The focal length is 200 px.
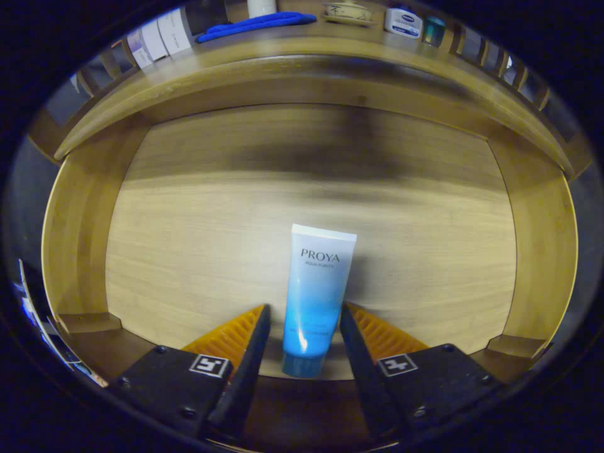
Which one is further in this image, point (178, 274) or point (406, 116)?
point (406, 116)

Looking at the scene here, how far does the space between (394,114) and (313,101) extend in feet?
0.314

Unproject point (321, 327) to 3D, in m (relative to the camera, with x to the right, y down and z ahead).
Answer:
(0.012, 0.071, 0.110)

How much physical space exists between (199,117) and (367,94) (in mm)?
204

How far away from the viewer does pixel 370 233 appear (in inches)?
6.16

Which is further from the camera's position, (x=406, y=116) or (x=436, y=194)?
(x=406, y=116)

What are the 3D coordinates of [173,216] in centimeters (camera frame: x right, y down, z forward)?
(-12.5, -1.2, 16.8)

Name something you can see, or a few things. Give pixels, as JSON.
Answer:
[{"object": "skincare tube", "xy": [315, 296]}, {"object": "blue cloth", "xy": [255, 25]}, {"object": "blue-and-white cream jar", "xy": [403, 22]}, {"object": "wooden cabinet", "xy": [315, 69]}, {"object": "small ceramic dish", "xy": [347, 12]}]

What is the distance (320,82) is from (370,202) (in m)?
0.149

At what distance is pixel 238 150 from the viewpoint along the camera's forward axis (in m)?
0.181

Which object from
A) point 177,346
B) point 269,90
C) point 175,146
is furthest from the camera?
point 175,146

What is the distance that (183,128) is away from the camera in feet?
0.644

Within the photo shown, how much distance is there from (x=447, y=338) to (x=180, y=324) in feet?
0.840

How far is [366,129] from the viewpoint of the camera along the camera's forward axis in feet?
0.590

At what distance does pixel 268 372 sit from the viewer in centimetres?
13.2

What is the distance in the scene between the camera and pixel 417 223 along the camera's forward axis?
0.155m

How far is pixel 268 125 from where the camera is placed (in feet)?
0.613

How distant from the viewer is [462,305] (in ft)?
0.439
